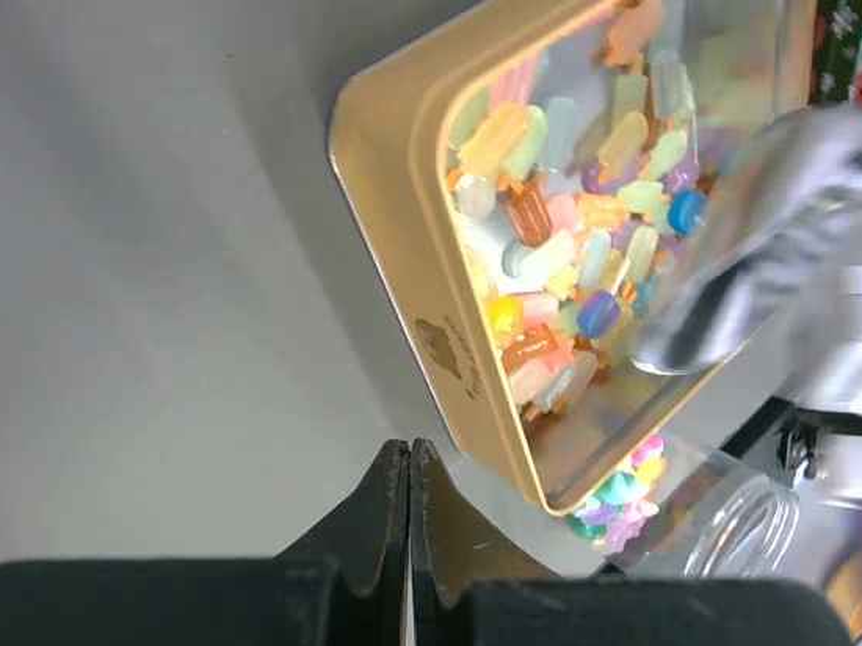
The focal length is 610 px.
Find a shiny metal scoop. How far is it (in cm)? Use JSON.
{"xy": [785, 207], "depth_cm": 19.5}
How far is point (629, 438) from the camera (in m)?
0.283
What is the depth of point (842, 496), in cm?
18.0
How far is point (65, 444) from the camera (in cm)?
18.6
